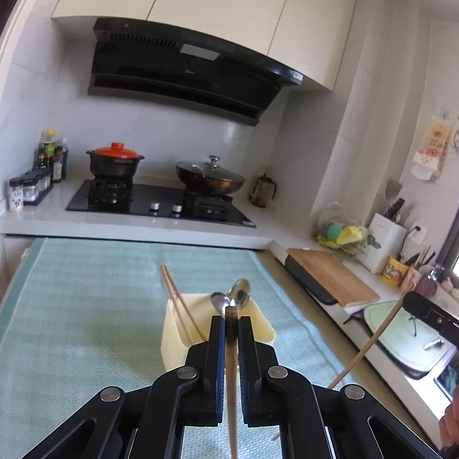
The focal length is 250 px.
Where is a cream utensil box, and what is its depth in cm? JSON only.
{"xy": [259, 320], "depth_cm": 42.0}
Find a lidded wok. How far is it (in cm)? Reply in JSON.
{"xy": [211, 177], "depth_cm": 91.5}
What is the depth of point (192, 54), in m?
0.753
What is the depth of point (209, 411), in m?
0.064
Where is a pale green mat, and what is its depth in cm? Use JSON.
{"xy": [78, 316], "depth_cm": 43.8}
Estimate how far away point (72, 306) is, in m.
0.452
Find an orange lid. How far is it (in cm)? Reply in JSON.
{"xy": [116, 152], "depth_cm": 81.0}
